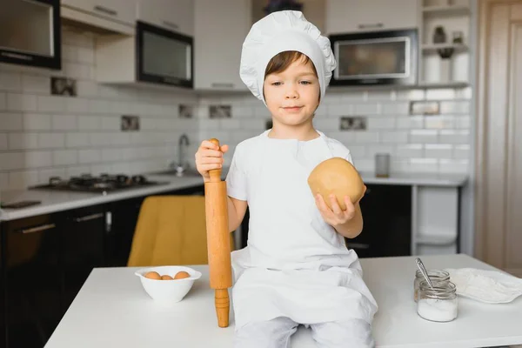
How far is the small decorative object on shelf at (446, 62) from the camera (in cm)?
403.9
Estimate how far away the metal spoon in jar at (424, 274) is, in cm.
122.9
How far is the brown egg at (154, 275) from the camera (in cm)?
135.4
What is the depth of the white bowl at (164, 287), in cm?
130.2
